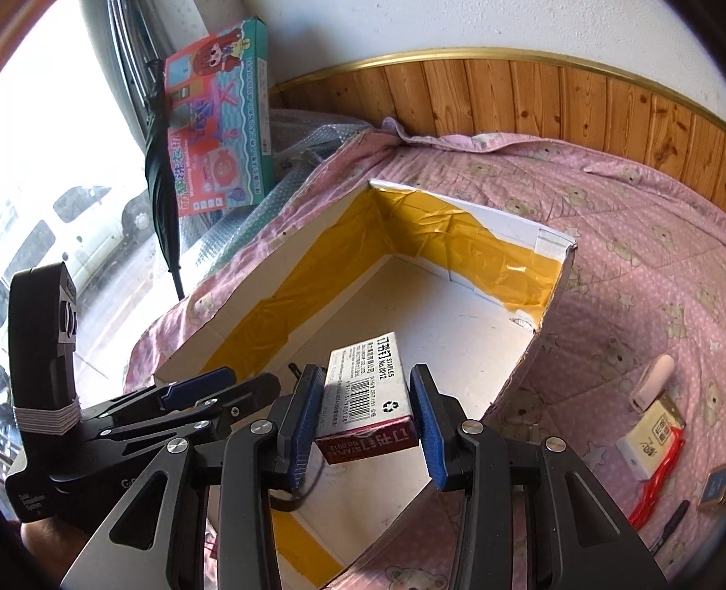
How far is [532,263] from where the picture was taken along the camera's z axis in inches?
8.57

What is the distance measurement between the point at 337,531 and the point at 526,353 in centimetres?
21.7

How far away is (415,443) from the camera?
9.0 centimetres

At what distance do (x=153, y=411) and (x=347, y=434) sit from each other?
0.147 m

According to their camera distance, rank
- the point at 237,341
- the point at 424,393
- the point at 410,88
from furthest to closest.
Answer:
the point at 410,88, the point at 237,341, the point at 424,393

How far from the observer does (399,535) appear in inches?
6.93

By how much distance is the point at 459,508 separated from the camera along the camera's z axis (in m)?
0.179

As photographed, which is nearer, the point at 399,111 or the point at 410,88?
the point at 410,88

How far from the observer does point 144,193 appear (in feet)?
10.287

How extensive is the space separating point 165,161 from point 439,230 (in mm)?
606

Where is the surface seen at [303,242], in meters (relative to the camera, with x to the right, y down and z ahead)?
(-0.060, -0.053, 0.282)

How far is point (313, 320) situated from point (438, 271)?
0.159m

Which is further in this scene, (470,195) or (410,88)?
(410,88)

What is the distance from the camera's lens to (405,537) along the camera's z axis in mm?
174

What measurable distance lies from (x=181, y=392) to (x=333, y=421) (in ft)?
0.429

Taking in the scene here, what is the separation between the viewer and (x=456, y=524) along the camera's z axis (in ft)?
0.557

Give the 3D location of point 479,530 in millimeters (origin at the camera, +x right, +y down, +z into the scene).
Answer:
(24, 48, 40)

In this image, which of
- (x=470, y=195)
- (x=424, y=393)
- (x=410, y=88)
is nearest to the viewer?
(x=424, y=393)

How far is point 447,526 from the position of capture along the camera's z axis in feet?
0.563

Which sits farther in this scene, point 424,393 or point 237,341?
point 237,341

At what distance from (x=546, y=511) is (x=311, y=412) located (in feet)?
0.268

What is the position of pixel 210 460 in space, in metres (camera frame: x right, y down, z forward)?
(-0.044, 0.048, 0.064)

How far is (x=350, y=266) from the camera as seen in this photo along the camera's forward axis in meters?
0.341
